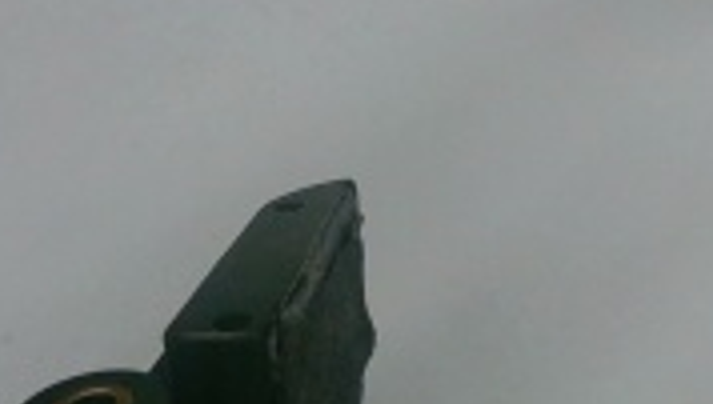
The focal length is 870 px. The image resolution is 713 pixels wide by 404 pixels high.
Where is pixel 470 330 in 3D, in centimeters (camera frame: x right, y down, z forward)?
(3.0, 3.3, 22.3)

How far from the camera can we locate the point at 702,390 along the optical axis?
0.21 meters

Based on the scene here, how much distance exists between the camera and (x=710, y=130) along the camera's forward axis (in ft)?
0.81

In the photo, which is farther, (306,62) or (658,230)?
(306,62)

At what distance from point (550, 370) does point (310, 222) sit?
0.14 m

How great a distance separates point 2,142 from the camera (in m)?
0.25

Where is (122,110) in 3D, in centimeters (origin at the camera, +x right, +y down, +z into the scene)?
(-6.2, -2.4, 25.4)

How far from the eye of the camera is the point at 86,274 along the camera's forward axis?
233mm

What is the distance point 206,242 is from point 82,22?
0.256 ft

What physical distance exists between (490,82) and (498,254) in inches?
2.15

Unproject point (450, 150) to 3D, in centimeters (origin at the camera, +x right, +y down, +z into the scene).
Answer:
(2.7, -1.5, 24.6)

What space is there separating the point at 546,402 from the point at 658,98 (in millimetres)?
100

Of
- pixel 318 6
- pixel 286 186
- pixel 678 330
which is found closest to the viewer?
pixel 678 330

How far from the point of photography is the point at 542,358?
0.717 ft

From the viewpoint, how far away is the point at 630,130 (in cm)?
24.7

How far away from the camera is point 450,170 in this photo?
0.24 m

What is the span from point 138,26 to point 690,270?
0.17 meters

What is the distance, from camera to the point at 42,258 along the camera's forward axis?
0.24 metres

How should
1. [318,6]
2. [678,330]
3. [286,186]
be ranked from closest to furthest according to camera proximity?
[678,330], [286,186], [318,6]

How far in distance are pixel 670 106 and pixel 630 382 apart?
8.7 centimetres

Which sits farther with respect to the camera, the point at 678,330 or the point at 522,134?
the point at 522,134

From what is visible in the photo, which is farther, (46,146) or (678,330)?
(46,146)

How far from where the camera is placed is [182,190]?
0.24 metres
